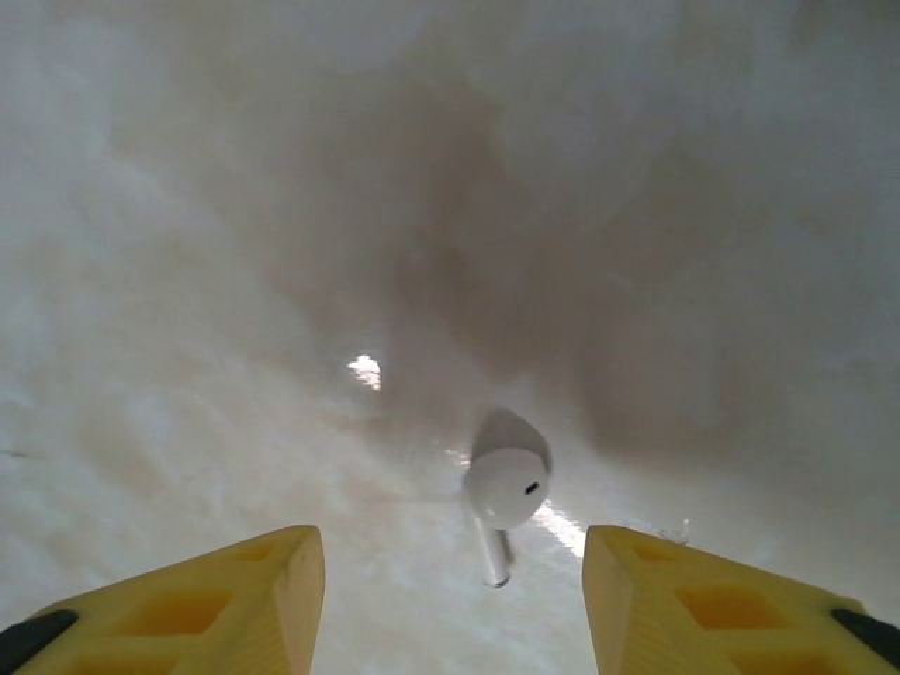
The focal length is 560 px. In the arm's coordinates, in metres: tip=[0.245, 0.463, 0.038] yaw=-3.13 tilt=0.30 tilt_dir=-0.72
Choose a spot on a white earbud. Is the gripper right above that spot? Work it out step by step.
White earbud: pixel (508, 481)
Spot straight below the gripper: (477, 487)
Offset right in the picture: about 0.007 m
Offset up in the picture: about 0.002 m
Picture right, in the arm's axes = (cos(yaw), sin(yaw)) = (cos(-3.13), sin(-3.13)) = (-1.000, -0.012)
Picture up, in the arm's axes = (-sin(yaw), cos(yaw)) = (0.012, -1.000)
Move = offset right * picture right + offset up * picture up = 0.007 * (-1.000, -0.012) + 0.002 * (0.012, -1.000) = (-0.007, -0.002) m
New position = tip + move = (0.245, 0.463) + (-0.007, -0.002) = (0.238, 0.461) m
Length of the move = sqrt((-0.007)^2 + (-0.002)^2) = 0.007 m
Lined up (within 0.02 m)? 0.007 < 0.02, so yes
